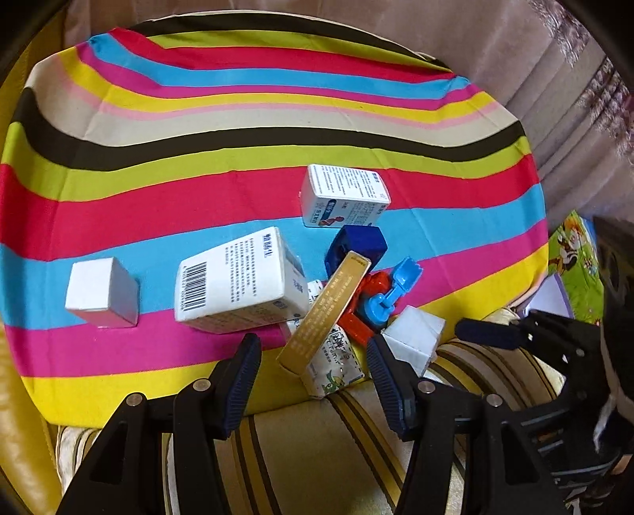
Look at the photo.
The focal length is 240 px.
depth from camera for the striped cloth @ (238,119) 26.1 centimetres
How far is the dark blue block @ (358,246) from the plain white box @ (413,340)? 6.7 centimetres
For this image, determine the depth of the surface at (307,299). 13.6 centimetres
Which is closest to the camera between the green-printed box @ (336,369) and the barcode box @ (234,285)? the barcode box
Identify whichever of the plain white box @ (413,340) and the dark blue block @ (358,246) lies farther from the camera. the dark blue block
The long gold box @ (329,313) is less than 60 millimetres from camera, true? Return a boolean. false
